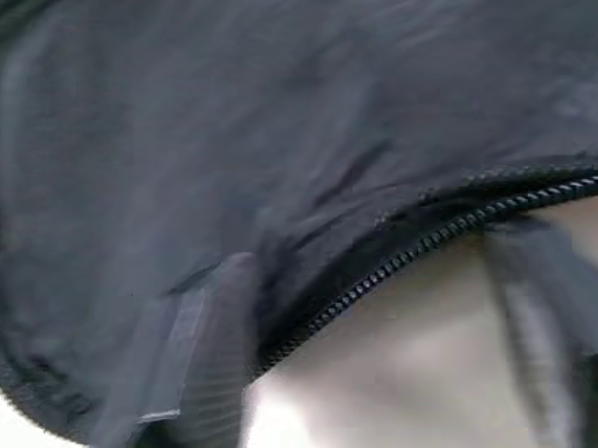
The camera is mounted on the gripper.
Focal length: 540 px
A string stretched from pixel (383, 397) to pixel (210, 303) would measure 0.04 m.
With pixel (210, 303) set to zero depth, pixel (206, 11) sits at 0.06 m.
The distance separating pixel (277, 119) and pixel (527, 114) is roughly 0.05 m.
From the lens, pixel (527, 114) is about 0.11 m away.
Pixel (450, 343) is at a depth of 0.10 m.
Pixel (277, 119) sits 0.13 m from the camera.
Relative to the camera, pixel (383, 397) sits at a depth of 0.10 m.
